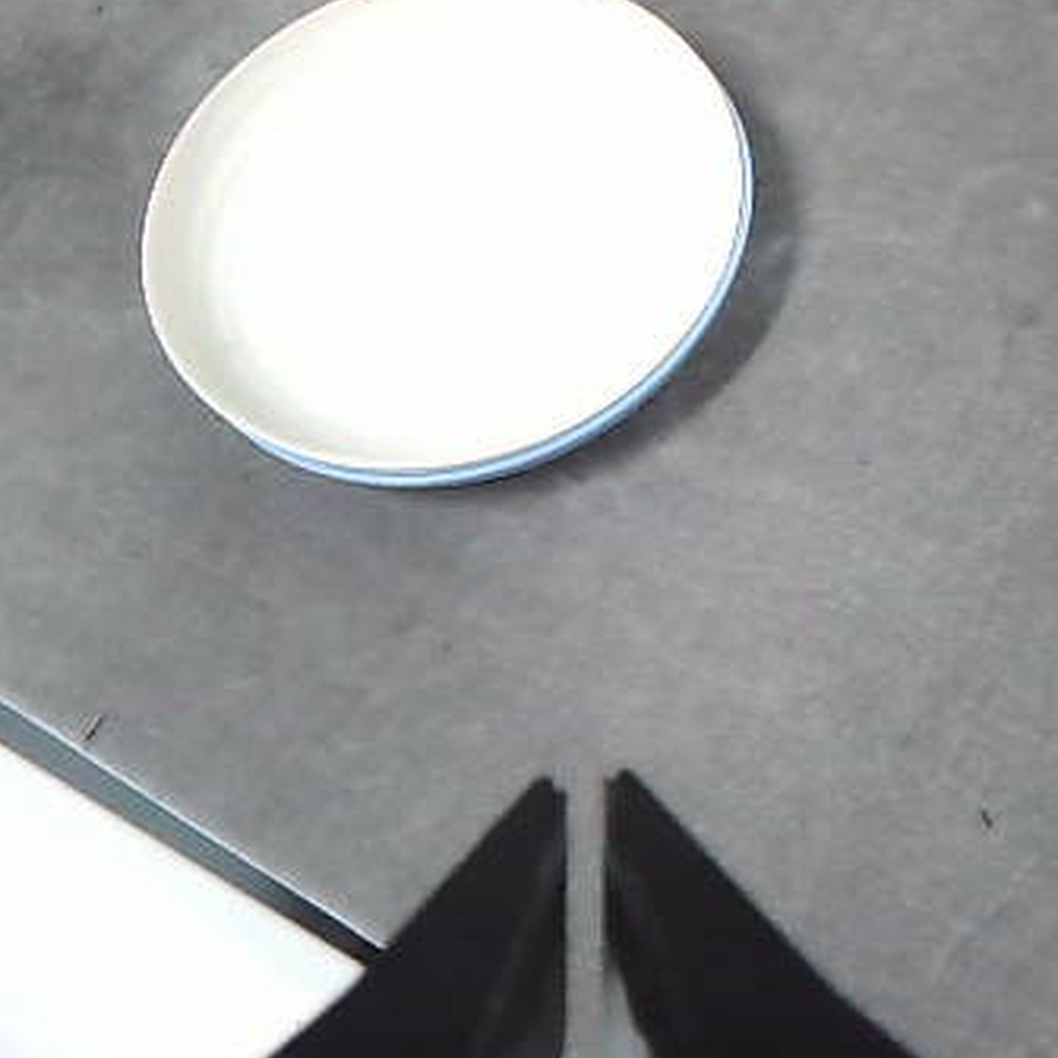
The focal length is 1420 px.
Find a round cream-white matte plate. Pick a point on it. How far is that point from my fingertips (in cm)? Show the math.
Where the fingertips would meet: at (589, 824), depth ~ 12.3 cm
Round cream-white matte plate: at (450, 219), depth ~ 49.2 cm
Forward = object depth - fingertip depth = 49.2 - 12.3 = 36.9 cm
Right of the fingertips ~ -4.5 cm
Down from the fingertips ~ -12.1 cm
Distance = sqrt(forward**2 + right**2 + down**2) = sqrt(36.9**2 + (-4.5)**2 + (-12.1)**2) = 39.1 cm
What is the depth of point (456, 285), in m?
0.479
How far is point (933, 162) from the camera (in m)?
0.469
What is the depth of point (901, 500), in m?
0.418
